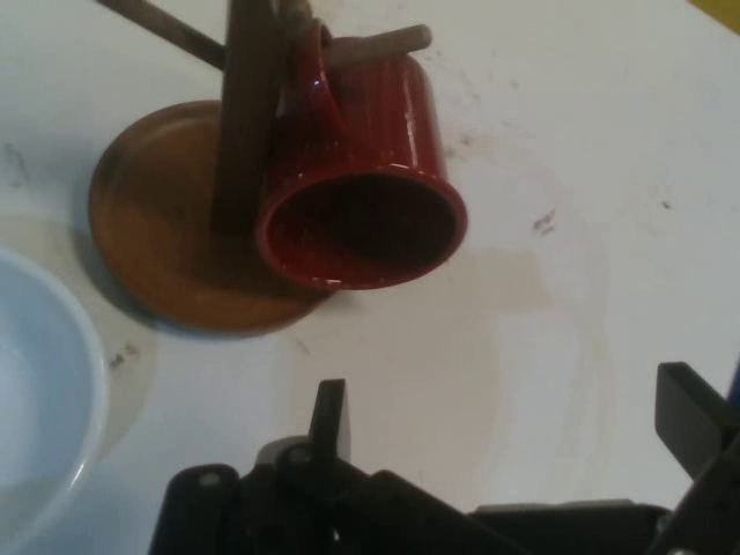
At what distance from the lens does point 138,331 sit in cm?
36.6

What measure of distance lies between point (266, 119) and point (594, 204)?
0.279m

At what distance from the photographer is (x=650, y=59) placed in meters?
0.581

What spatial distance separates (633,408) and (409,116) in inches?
9.41

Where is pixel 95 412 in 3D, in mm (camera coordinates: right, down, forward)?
(-108, 53, 277)

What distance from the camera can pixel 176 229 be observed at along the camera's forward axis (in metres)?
0.383

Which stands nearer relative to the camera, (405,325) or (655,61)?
(405,325)

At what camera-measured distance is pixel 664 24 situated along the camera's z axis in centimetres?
60.7

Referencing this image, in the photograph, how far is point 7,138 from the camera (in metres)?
0.392

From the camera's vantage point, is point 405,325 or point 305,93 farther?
point 405,325

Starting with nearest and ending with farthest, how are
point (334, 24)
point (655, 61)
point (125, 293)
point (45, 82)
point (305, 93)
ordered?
point (305, 93), point (125, 293), point (45, 82), point (334, 24), point (655, 61)

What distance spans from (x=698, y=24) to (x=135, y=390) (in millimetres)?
562

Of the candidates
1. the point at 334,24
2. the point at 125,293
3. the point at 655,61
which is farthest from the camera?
the point at 655,61

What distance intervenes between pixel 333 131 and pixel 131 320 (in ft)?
0.520

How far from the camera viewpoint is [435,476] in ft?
1.229

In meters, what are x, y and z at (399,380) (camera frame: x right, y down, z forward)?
(0.016, 0.059, 0.393)

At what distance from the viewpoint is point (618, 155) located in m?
0.521

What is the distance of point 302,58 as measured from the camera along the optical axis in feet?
0.936

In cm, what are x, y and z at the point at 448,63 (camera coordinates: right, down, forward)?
(5.7, -15.7, 51.6)

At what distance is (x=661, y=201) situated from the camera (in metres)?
0.512

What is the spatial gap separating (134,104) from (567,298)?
29.4 centimetres

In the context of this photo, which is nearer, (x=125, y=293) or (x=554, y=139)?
(x=125, y=293)

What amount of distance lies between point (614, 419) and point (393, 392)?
138mm
